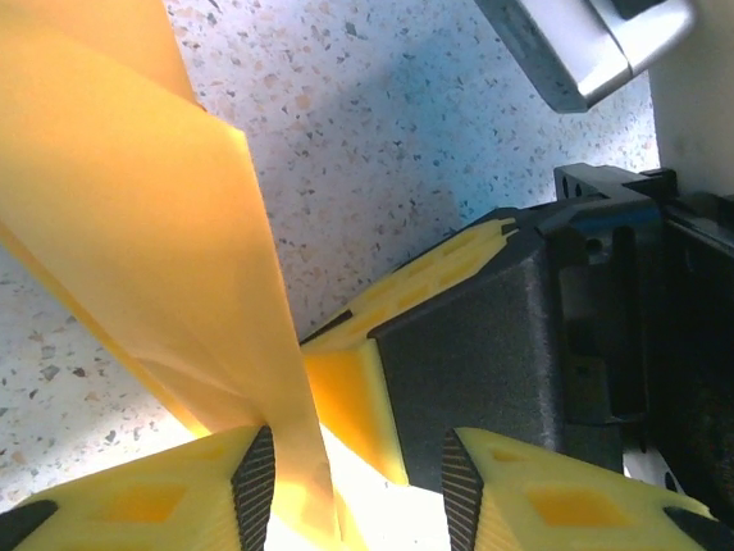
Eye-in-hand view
(1) Which one is less deep in the scene, the spot at pixel [355, 340] or the spot at pixel [413, 520]?
Solution: the spot at pixel [355, 340]
(2) What distance is the spot at pixel [336, 376] from the camera at in cm?
Solution: 11.2 cm
(3) The spot at pixel [715, 440] is less than 11 cm from camera, true? True or false?
Solution: true
(4) The spot at pixel [602, 482] and the spot at pixel [322, 545]: how much farther off is the second one in cm?
Solution: 7.3 cm
(5) dist the spot at pixel [413, 520] to the spot at pixel [336, 376] in cm?
Solution: 7.8 cm
